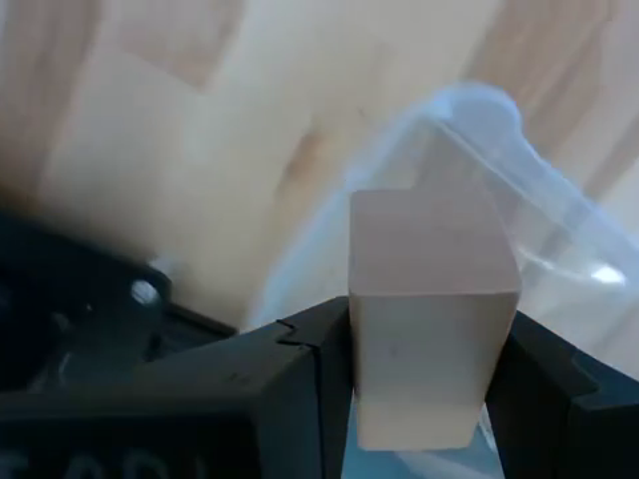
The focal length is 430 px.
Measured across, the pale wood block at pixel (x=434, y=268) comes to 1.1 in.
